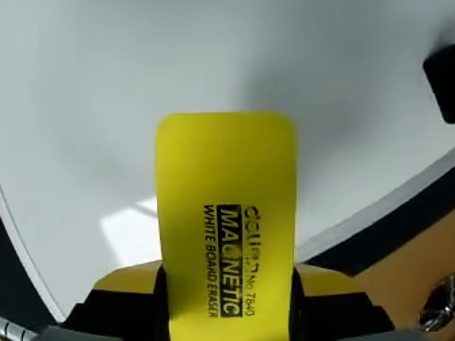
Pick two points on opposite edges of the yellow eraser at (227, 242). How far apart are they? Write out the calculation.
Actual span ≈ 4.3 cm
Opposite edges: (161, 242), (293, 242)
Span in the image = 293 − 161 = 132 px
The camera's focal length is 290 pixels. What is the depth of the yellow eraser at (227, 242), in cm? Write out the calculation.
Distance from the camera = focal length × actual span ÷ span in the image = 290 × 4.3 ÷ 132 = 9.4 cm
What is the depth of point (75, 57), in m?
0.226
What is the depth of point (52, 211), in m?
0.225
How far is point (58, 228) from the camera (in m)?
0.225
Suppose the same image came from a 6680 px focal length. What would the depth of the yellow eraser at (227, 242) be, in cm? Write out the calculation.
Distance from the camera = focal length × actual span ÷ span in the image = 6680 × 4.3 ÷ 132 = 217.6 cm
